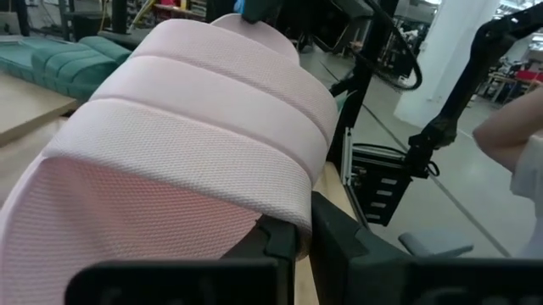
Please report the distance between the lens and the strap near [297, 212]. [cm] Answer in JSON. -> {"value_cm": 8.2}
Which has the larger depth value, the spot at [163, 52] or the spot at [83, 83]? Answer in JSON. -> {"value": "spot at [83, 83]"}
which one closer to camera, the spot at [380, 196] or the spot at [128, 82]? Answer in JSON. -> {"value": "spot at [128, 82]"}
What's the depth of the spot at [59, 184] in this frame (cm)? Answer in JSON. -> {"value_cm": 10.8}
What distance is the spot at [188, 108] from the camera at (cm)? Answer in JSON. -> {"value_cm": 9.4}
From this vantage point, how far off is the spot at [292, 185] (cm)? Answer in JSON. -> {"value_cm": 9.2}
